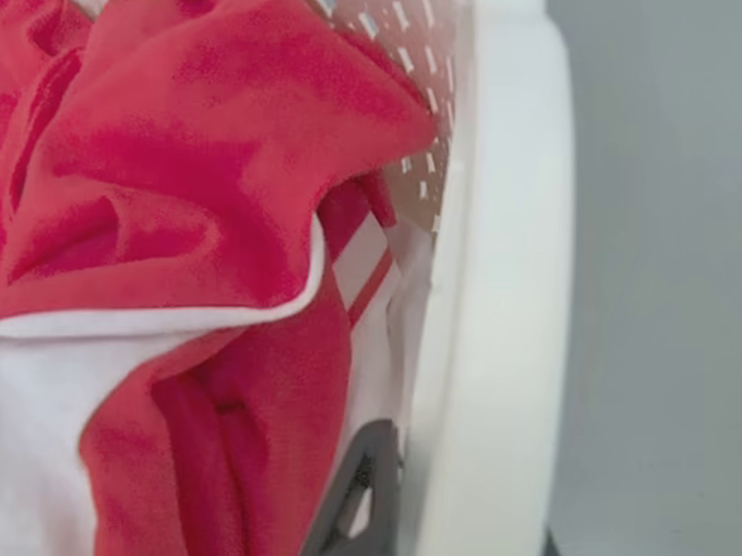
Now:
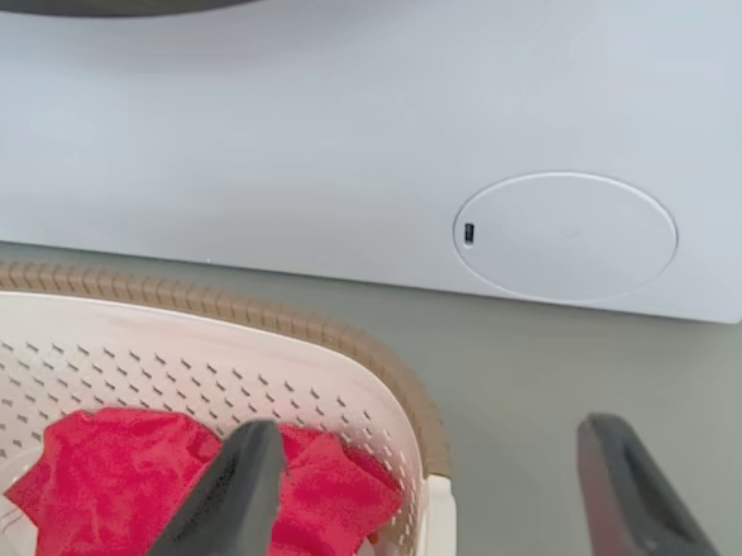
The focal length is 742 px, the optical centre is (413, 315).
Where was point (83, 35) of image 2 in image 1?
out of view
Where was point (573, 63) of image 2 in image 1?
out of view
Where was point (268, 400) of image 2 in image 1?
out of view
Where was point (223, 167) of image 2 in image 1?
out of view
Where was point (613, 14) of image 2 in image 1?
out of view
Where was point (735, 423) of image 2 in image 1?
out of view
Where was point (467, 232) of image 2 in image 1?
out of view
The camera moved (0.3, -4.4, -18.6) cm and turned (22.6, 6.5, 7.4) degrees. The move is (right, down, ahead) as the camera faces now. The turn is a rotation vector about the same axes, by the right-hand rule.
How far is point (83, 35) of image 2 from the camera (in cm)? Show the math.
Match in image 1: out of view, so can't triangulate
Depth ~ 29.0 cm
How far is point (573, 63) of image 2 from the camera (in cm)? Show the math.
Match in image 1: out of view, so can't triangulate
Depth ~ 26.3 cm
